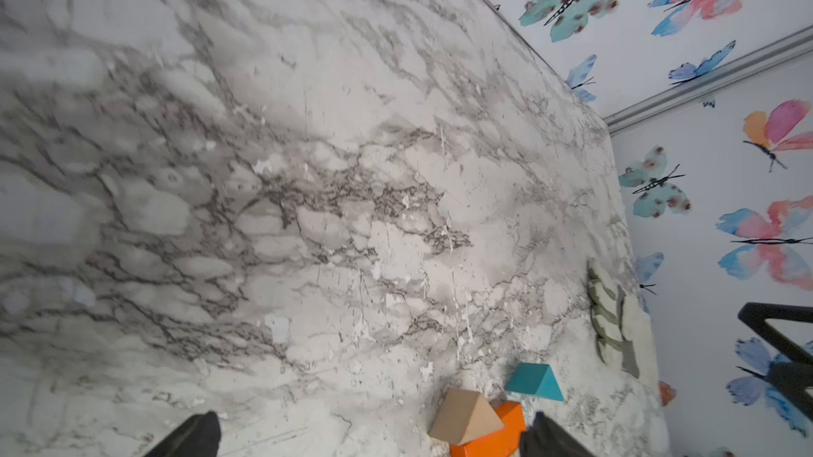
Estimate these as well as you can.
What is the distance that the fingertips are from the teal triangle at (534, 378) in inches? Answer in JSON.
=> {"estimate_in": 10.2}
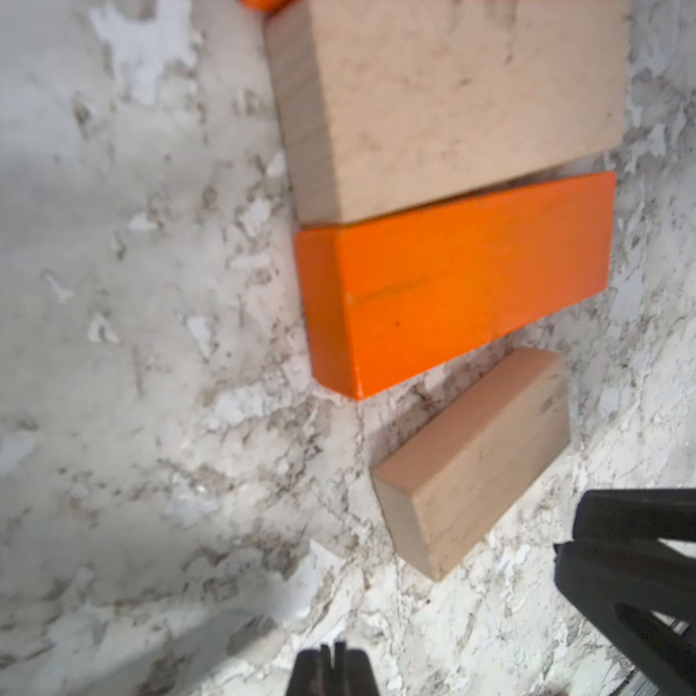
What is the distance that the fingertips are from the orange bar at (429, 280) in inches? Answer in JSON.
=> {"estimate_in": 3.0}
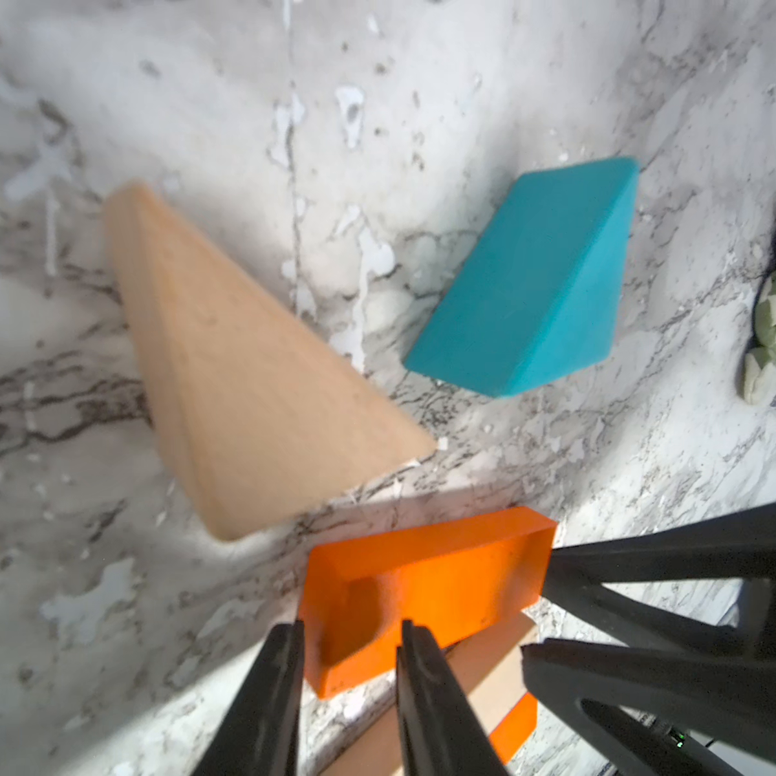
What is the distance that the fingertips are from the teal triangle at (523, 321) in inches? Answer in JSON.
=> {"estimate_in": 2.9}
